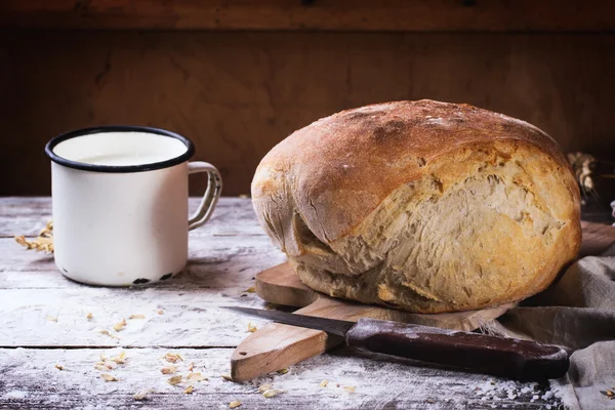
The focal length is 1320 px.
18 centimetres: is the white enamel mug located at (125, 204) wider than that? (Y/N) N
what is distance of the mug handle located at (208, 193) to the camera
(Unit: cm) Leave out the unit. 84.8
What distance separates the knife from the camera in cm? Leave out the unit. 67.3
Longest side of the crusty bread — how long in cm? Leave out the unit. 17.7
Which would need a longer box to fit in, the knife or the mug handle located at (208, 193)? knife
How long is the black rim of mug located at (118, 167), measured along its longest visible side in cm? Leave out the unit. 9.0
